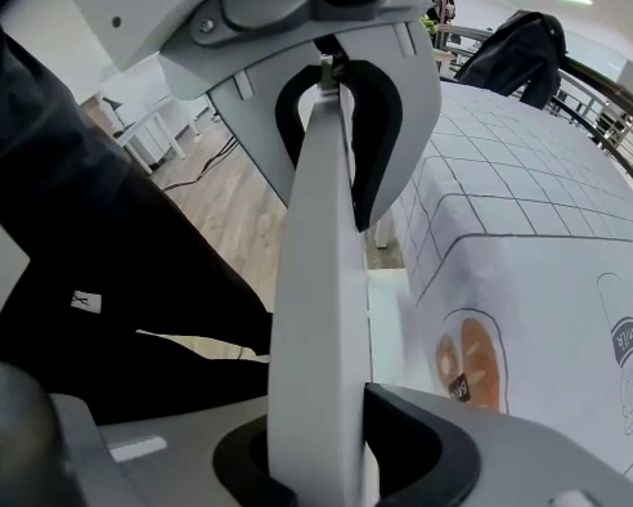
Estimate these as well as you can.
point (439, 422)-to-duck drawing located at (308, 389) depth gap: not found
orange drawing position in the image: (470, 368)
